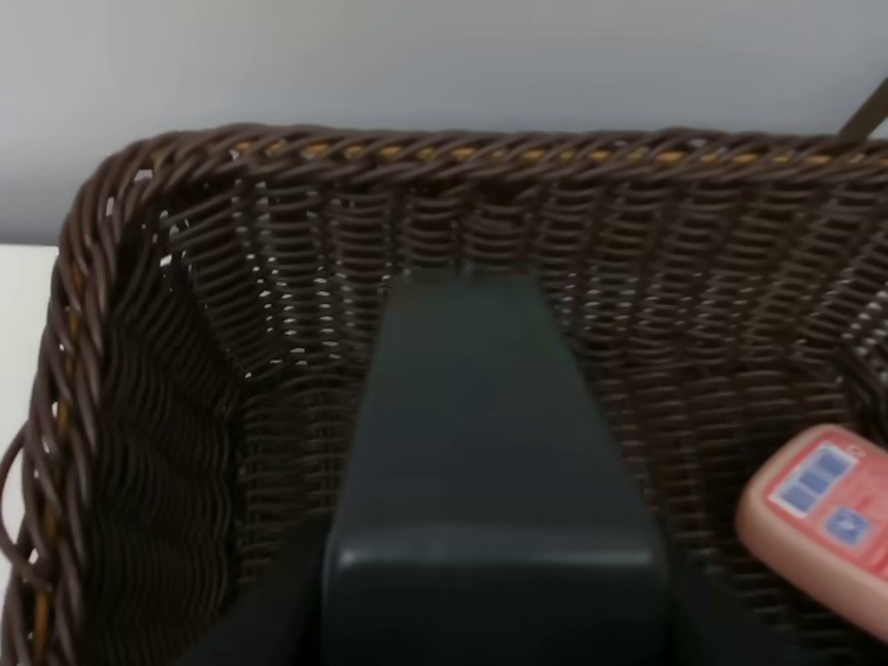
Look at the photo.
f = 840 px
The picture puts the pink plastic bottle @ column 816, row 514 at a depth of 25.6 centimeters.
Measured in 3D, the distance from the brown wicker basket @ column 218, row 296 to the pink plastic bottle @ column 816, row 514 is 19.3 centimeters.
